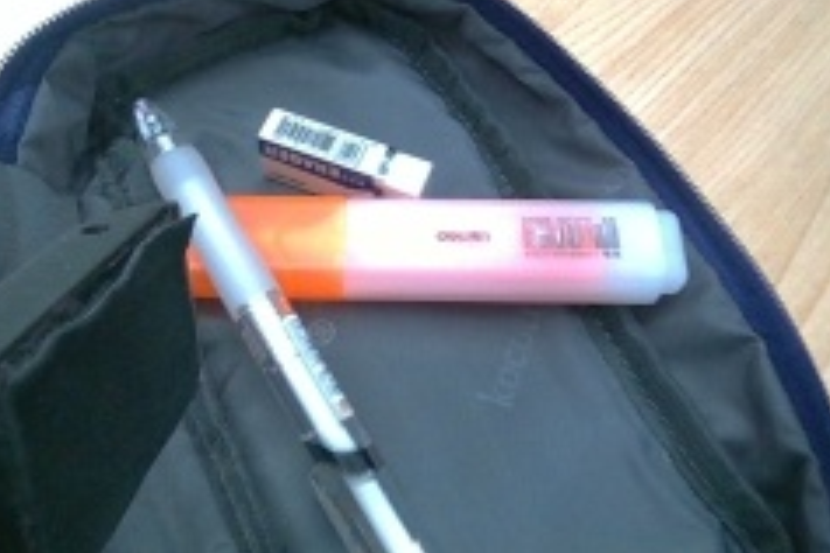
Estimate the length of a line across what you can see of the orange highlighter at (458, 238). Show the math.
Real span ≈ 2.3 cm
Edge pixels: (458, 201), (458, 299)
Span in pixels = 299 − 201 = 98 px
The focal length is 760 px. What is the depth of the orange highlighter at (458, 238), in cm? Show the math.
Depth = focal length × real span ÷ span in pixels = 760 × 2.3 ÷ 98 = 17.8 cm
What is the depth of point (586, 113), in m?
0.200
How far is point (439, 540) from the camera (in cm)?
16.2
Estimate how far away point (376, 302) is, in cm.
18.6
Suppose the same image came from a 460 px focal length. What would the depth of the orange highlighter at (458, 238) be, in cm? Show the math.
Depth = focal length × real span ÷ span in pixels = 460 × 2.3 ÷ 98 = 10.8 cm
